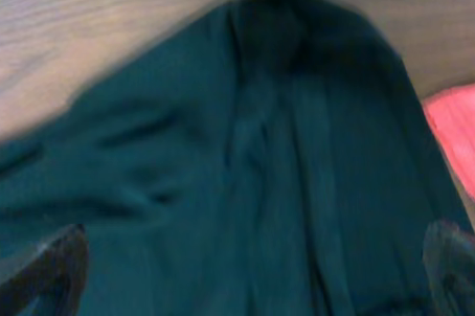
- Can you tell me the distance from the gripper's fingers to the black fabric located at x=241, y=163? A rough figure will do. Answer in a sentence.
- From the fingertips, the distance to the black fabric located at x=241, y=163 comes to 15 cm.
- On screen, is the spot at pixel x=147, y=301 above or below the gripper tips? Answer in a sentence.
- The spot at pixel x=147, y=301 appears below the gripper tips in the photo.
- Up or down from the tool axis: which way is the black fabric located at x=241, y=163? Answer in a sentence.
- In the gripper's own frame, the vertical direction toward the black fabric located at x=241, y=163 is down.
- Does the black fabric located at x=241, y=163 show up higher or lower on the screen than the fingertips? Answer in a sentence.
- In the photo, the black fabric located at x=241, y=163 appears higher than the fingertips.
